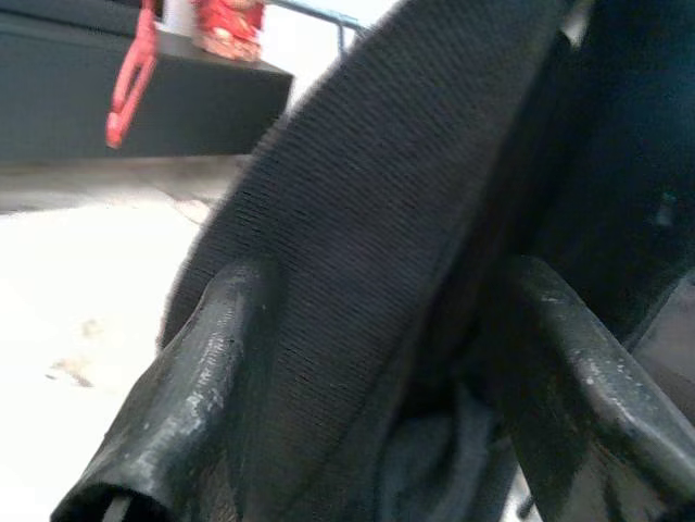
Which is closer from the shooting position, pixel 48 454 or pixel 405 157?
pixel 405 157

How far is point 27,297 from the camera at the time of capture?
96.0cm

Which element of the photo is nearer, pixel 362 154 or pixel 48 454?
pixel 362 154

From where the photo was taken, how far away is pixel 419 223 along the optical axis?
10.1cm

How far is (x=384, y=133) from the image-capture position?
8.9cm

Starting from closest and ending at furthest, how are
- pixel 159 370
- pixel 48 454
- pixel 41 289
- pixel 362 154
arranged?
pixel 159 370
pixel 362 154
pixel 48 454
pixel 41 289

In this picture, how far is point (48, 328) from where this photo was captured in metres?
0.92

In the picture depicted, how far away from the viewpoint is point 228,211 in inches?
3.80

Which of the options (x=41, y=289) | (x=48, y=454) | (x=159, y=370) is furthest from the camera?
(x=41, y=289)

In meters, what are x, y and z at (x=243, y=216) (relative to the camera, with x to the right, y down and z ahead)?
(-0.023, -0.011, 0.096)

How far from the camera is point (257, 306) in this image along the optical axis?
0.252ft

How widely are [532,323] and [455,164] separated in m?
0.04

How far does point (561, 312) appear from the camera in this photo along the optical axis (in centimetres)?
7.3

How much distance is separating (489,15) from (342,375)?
0.274 ft

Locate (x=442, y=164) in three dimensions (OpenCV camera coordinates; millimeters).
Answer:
(21, -22, 95)

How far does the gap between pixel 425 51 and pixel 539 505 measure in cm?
8.1

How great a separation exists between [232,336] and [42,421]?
0.94m

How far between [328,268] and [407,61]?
1.84 inches

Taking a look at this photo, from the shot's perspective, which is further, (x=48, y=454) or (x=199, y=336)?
(x=48, y=454)

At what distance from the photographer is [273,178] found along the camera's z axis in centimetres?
9.3

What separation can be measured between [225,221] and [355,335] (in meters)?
0.04

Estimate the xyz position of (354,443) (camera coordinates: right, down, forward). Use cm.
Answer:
(0.2, 4.6, 11.3)

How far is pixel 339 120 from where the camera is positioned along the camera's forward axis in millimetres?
88
